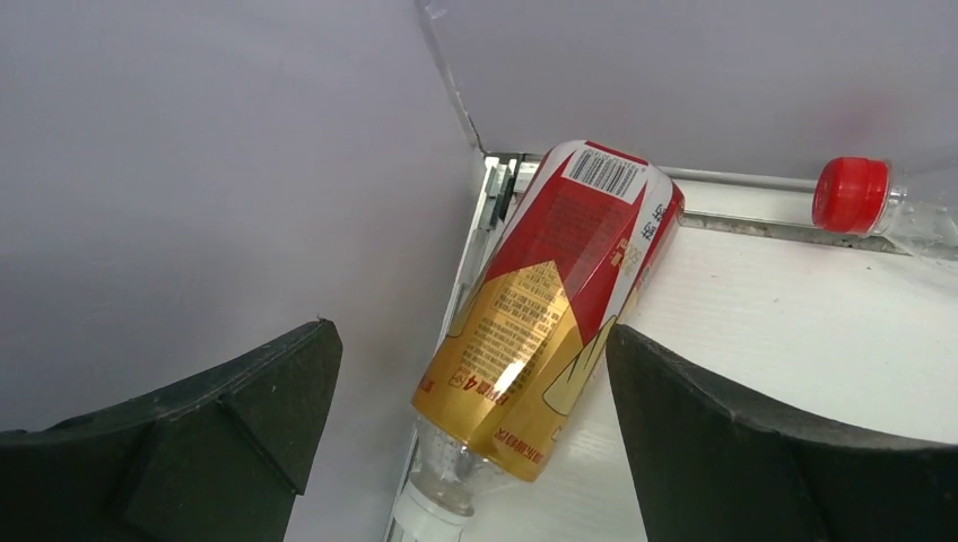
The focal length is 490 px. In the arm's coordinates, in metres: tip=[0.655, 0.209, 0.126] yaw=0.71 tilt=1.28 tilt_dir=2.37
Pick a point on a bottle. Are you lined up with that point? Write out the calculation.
Bottle: at (593, 223)
Going straight down, the gripper lands at: (508, 361)
Error right in the picture: about 0.036 m
Error up in the picture: about 0.055 m
Picture right, in the arm's axes = (cos(yaw), sin(yaw)) = (cos(0.71), sin(0.71)) = (0.758, 0.652)
Picture up, in the arm's axes = (-sin(yaw), cos(yaw)) = (-0.652, 0.758)
Move = error right * picture right + error up * picture up = 0.036 * (0.758, 0.652) + 0.055 * (-0.652, 0.758) = (-0.009, 0.065) m
Goal = tip + move = (0.655, 0.209) + (-0.009, 0.065) = (0.646, 0.274) m
Distance to move = sqrt((-0.009)^2 + 0.065^2) = 0.066 m
Lined up (within 0.02 m)? 0.066 >= 0.02, so no
